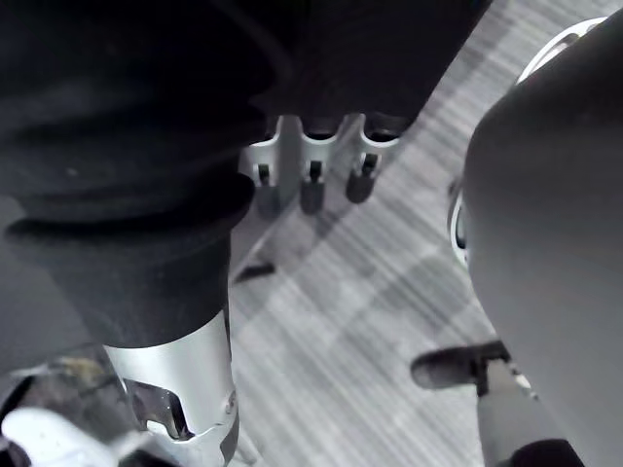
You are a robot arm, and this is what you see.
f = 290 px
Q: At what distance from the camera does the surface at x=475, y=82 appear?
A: Approximately 549 millimetres
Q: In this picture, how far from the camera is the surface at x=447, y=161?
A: Approximately 568 millimetres
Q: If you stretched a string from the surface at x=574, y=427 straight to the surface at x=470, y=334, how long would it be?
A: Approximately 465 millimetres
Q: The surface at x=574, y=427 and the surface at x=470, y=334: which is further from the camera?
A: The surface at x=470, y=334
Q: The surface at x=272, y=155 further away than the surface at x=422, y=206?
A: No
